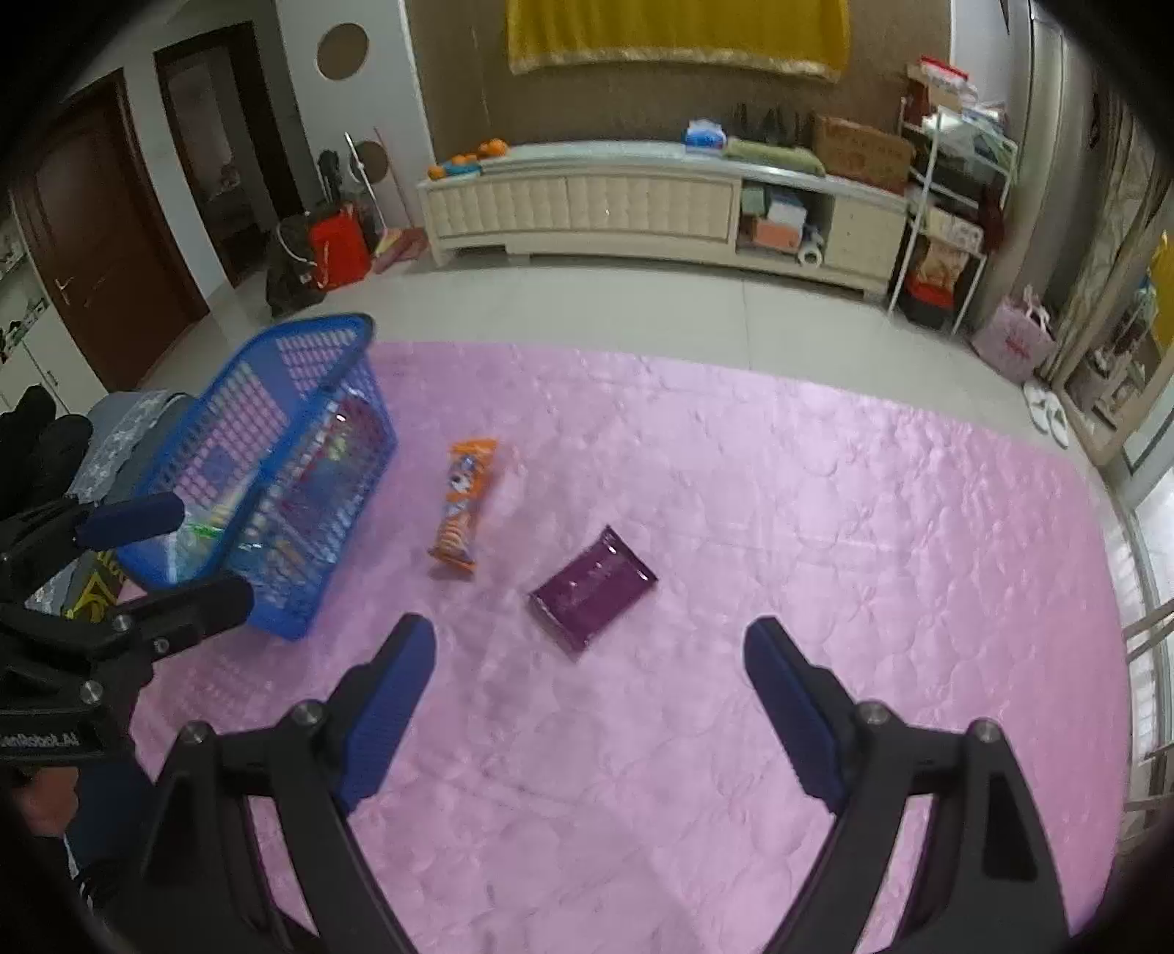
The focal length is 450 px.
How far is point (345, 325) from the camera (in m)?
0.313
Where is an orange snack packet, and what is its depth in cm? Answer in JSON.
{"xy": [464, 507], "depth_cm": 31.7}
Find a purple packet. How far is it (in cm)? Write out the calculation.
Location: (593, 585)
Edges: (547, 630), (633, 552)
Size in the image = √((633 − 547)² + (630 − 552)²) = 116 px
Actual size ≈ 7.9 cm
Distance = focal length × actual size / size in the image = 450 × 7.9 / 116 = 30.6 cm
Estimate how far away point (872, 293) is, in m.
1.254
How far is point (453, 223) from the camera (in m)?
1.385
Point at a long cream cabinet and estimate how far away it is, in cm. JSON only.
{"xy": [661, 210], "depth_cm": 123.1}
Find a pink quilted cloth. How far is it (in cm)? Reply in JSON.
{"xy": [808, 551], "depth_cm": 30.3}
